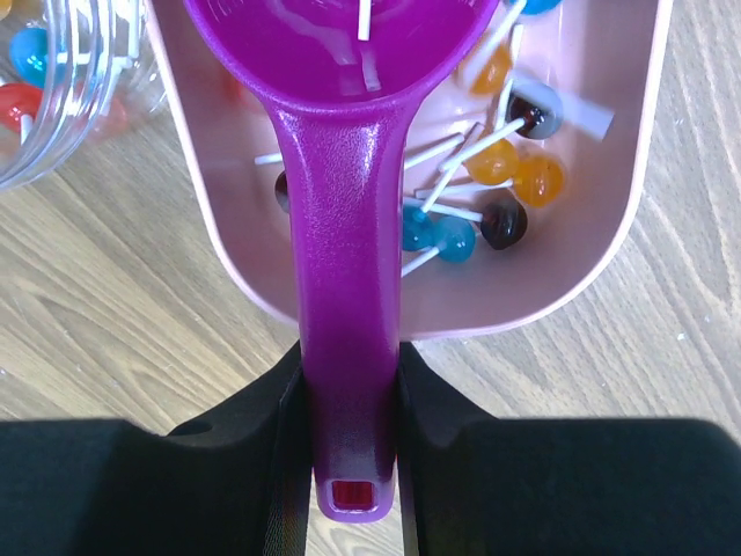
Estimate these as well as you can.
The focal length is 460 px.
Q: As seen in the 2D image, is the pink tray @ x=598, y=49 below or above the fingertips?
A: above
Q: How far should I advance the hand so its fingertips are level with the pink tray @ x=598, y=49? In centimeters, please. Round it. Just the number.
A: 4
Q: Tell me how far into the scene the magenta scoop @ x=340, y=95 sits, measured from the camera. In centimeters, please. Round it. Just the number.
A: 8
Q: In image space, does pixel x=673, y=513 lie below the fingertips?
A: yes
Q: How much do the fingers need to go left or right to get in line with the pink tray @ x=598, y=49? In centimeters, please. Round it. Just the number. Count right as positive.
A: +6
